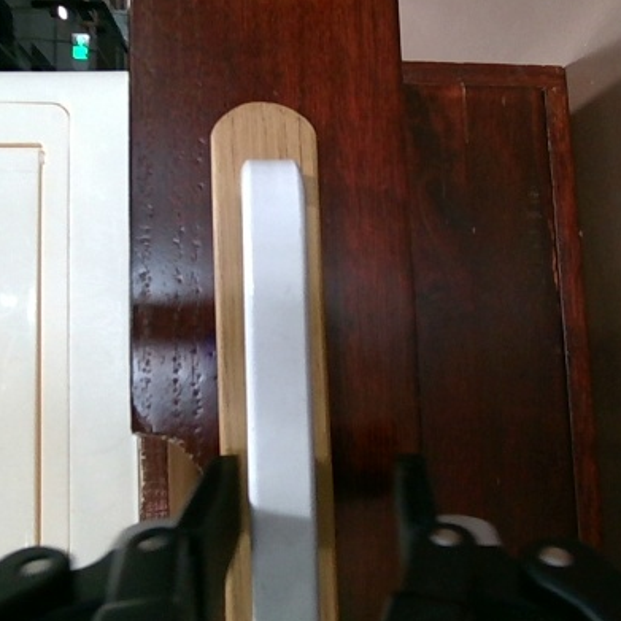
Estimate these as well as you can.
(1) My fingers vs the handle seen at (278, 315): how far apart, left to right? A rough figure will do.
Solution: 6 millimeters to the left.
